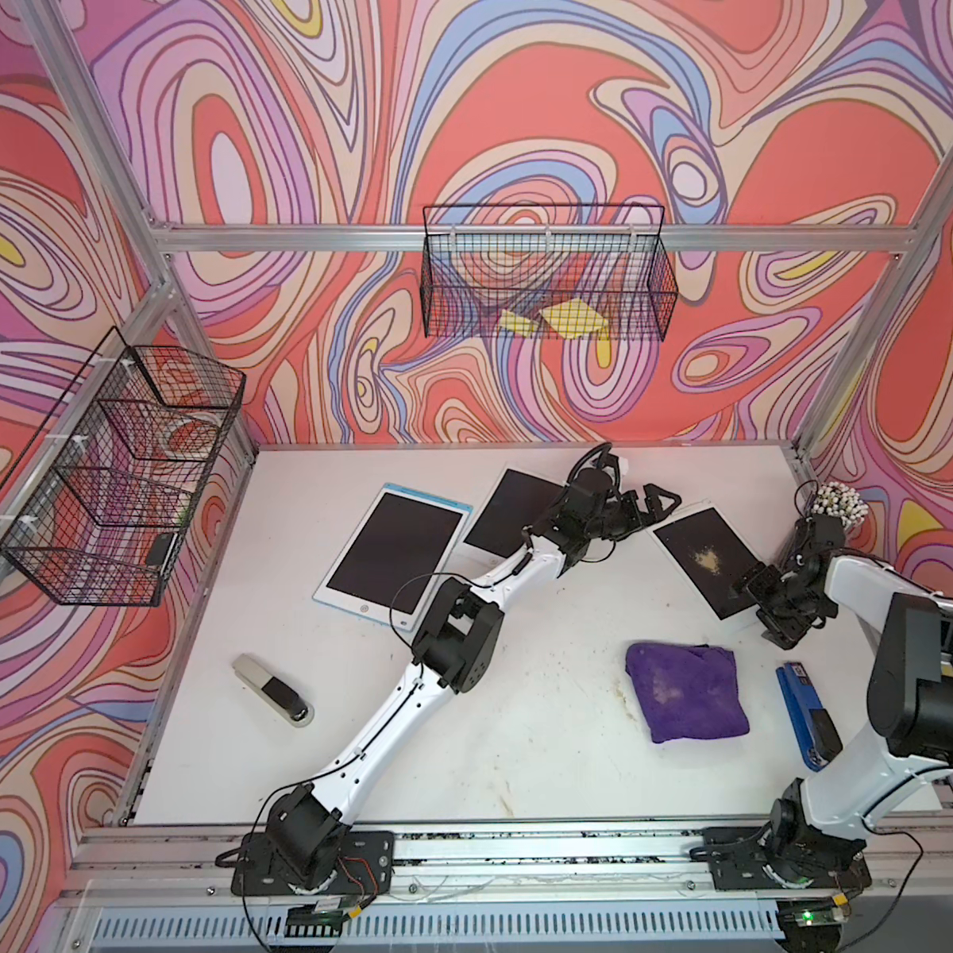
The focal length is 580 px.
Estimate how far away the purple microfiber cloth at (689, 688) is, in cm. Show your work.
Actual size ≈ 15.1 cm
Opposite edges: (638, 693), (740, 684)
Apparent size = √((740 − 638)² + (693 − 684)²) = 102 px
Distance from the camera = focal length × actual size / apparent size = 580 × 15.1 / 102 = 85.9 cm
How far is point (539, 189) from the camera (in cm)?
88.9
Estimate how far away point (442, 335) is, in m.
1.082
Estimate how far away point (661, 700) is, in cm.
84.6
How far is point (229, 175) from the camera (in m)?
0.857
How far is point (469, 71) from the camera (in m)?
0.776
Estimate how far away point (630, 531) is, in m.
0.989
